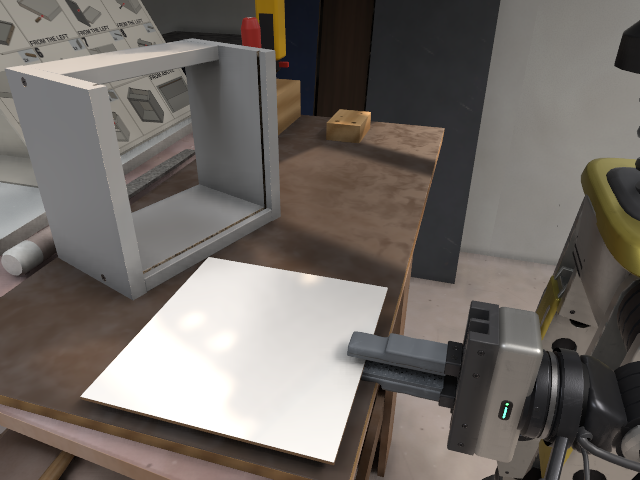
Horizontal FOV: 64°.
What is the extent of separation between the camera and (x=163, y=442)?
35.8 centimetres

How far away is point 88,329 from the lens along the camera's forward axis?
45.6 cm

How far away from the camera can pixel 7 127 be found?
30.55 inches

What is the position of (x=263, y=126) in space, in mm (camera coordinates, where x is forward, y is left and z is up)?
(584, 64, 129)

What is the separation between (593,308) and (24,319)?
0.612m

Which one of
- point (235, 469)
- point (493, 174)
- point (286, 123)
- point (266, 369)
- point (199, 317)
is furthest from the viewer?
point (493, 174)

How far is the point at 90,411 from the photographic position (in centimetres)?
37.6

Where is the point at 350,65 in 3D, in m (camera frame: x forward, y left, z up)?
(1.964, -0.117, 0.667)

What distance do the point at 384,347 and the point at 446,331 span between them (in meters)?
1.517

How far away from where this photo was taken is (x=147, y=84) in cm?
91.5

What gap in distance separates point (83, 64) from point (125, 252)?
0.180 meters

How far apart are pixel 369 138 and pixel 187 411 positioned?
0.661 metres

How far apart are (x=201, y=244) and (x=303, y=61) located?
159.5 cm

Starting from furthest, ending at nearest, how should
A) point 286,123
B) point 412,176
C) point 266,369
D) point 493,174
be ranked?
point 493,174
point 286,123
point 412,176
point 266,369

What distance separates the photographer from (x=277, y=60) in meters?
0.933

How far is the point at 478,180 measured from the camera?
7.006ft

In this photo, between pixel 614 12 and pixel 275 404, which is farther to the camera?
pixel 614 12

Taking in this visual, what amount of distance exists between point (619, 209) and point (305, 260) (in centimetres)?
33.7

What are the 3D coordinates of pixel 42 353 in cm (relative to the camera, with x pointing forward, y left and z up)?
(42.9, 23.2, -9.5)

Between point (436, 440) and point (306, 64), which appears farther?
point (306, 64)

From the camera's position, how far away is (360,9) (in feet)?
6.220

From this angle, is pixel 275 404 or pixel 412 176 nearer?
pixel 275 404

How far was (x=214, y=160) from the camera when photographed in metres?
0.658
